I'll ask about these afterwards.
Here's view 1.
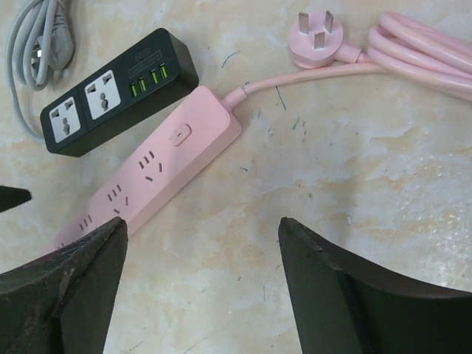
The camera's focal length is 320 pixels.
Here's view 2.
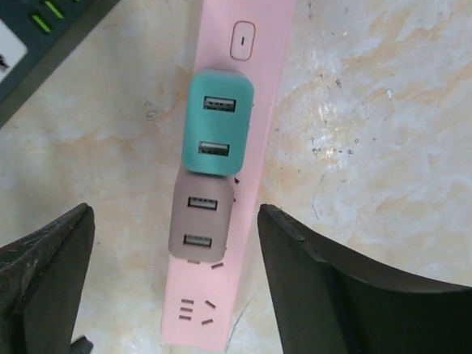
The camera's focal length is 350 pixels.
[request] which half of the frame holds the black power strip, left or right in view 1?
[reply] left
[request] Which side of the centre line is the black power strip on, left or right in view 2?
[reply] left
